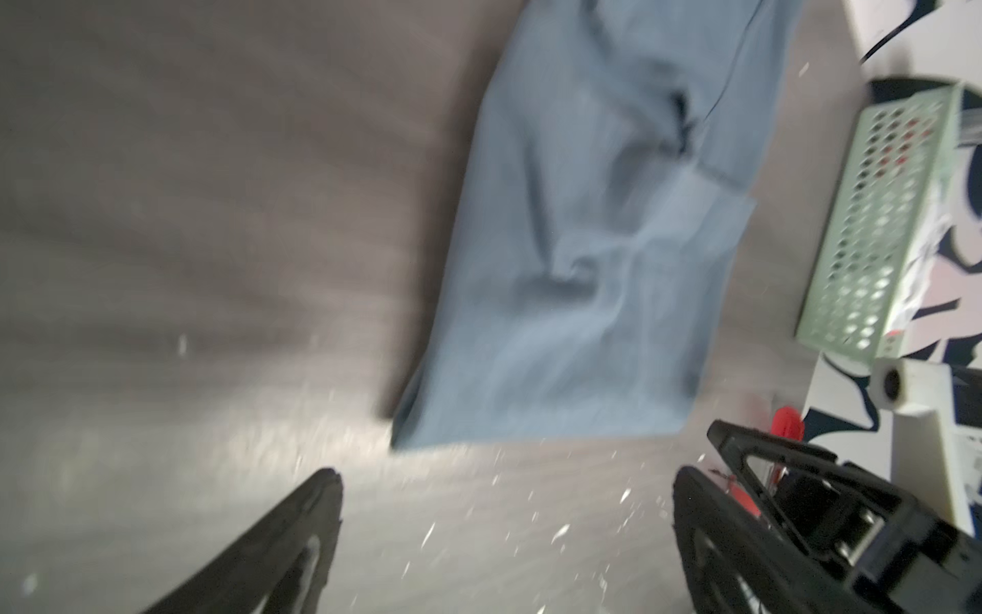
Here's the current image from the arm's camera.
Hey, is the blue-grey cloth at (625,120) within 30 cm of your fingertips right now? yes
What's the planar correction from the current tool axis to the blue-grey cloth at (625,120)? right by 7.0 cm, then up by 8.3 cm
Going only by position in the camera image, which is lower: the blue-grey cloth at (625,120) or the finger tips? the finger tips
